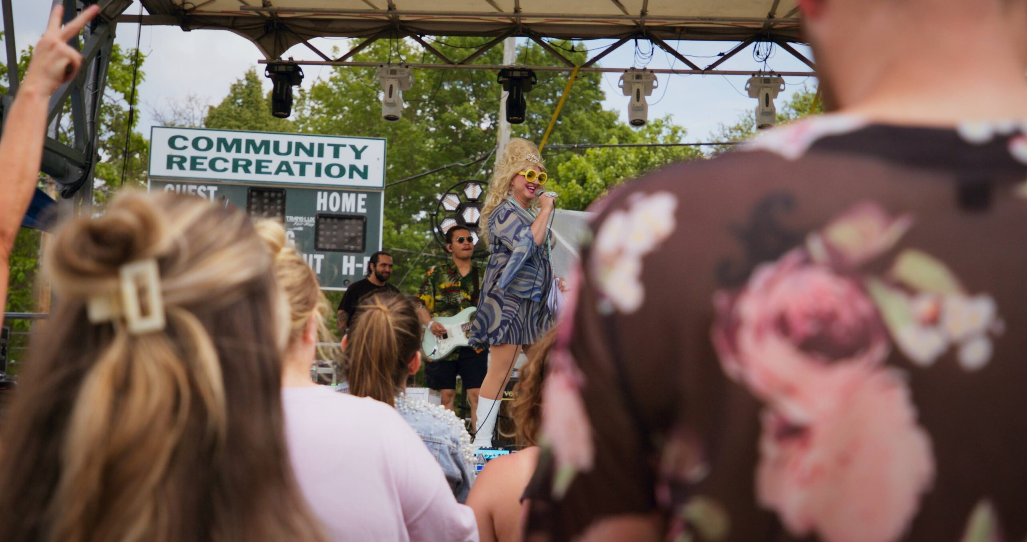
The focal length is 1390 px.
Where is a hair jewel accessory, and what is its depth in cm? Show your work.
Position in the image: (131, 299)
Edges: (92, 323), (159, 278)
Span in the image = sqrt((159 - 92)^2 + (323 - 278)^2) = 81 px
True span ≈ 8.4 cm
Distance = focal length * true span / span in the image = 1390 * 8.4 / 81 = 144.1 cm
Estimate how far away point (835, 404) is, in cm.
138.7
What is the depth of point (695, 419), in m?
1.40
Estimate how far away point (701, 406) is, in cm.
139.7
